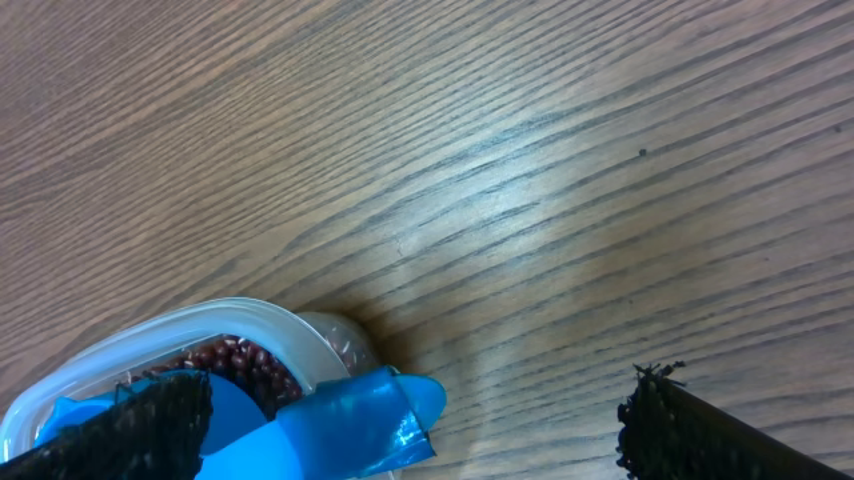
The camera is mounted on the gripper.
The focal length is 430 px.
You're trying to reach the small blue plastic scoop at (348, 434). Move left or right?
left

Let me know the depth of the small blue plastic scoop at (348, 434). Answer in inches. Just the number.
4.5

